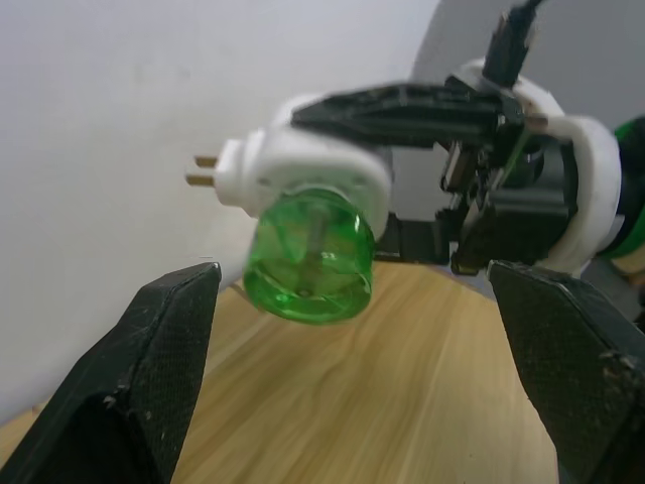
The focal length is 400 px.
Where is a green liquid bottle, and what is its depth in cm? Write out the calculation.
Pixel: (307, 274)
Edges: (298, 320), (331, 191)
Apparent size = √((331 − 298)² + (320 − 191)²) = 133 px
True size ≈ 4.7 cm
Distance from the camera = focal length × true size ÷ apparent size = 400 × 4.7 ÷ 133 = 14.1 cm
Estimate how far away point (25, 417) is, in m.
0.224
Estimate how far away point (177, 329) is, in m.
0.073
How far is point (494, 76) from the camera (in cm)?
17.3
